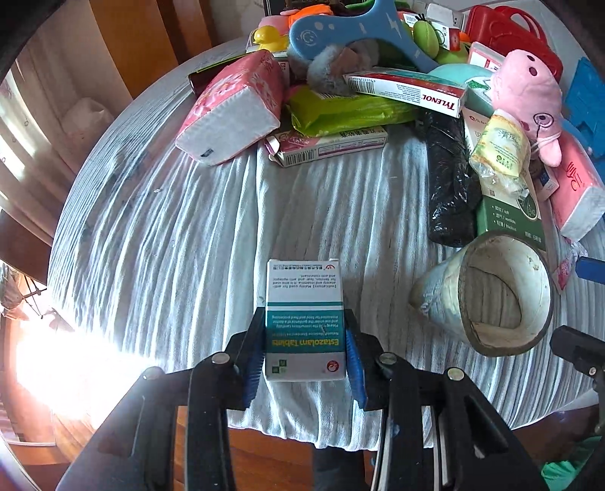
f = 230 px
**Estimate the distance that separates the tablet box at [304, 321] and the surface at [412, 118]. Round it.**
21cm.

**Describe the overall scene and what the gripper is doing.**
A round table covered with a pale striped cloth has a pile of boxes, packs and toys along its far side, with the near side mostly clear. The black gripper reaches in from the bottom with its blue-lined fingers on either side of a white and teal Estazolam box. Bright light falls on the wooden floor at the left.

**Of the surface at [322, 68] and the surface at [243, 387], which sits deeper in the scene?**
The surface at [322, 68].

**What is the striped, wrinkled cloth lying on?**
the round table

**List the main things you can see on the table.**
Several medicine boxes, pink tissue packs, a pink plush toy, a yellow rubber duck, a bright green packet, a black wrapped item, a red case and a pale hollow cylinder.

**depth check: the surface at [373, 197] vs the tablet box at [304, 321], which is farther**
The surface at [373, 197].

